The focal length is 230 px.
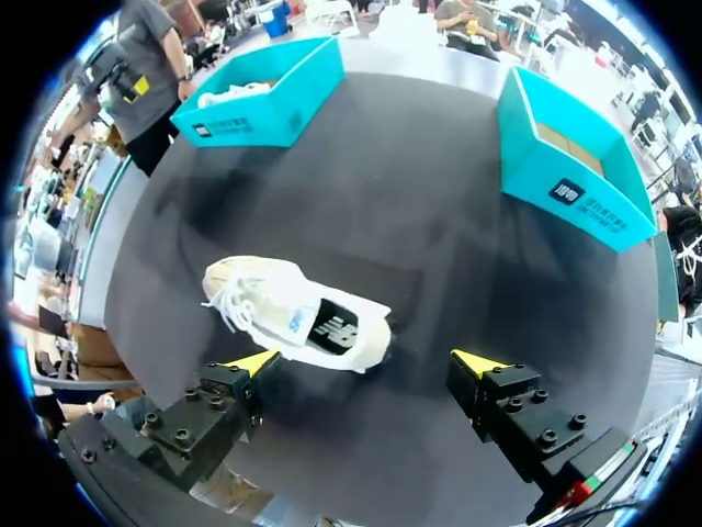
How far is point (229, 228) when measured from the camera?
371mm

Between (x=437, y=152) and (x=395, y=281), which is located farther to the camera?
(x=437, y=152)

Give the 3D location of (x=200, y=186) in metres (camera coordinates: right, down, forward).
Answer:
(-0.394, -0.199, 0.415)

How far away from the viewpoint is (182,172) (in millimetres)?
443

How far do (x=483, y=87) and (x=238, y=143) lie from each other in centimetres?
65.4

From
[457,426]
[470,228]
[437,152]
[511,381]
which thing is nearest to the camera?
[511,381]

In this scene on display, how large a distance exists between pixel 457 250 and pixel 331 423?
1.025 ft

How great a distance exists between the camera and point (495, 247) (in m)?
0.318

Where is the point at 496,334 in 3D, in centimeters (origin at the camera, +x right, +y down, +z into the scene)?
(18.7, 9.3, 28.6)

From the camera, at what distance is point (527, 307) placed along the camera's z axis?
289 millimetres

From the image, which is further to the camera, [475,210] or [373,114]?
[373,114]

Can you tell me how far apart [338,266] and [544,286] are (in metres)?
0.334

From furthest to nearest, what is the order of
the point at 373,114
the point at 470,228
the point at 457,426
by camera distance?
the point at 373,114 > the point at 470,228 > the point at 457,426

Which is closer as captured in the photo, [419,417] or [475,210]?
[419,417]

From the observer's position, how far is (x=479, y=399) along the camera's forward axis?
7.3 cm

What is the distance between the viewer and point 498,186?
0.344m

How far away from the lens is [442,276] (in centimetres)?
31.5

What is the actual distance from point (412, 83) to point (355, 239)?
455 millimetres

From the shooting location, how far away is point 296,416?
0.281 metres

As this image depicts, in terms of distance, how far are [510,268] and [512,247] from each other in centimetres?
3.6

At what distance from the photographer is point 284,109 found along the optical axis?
1.078 ft

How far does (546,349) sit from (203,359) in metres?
0.580

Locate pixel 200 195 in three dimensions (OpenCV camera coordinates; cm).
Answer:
(-38.0, -16.9, 40.7)
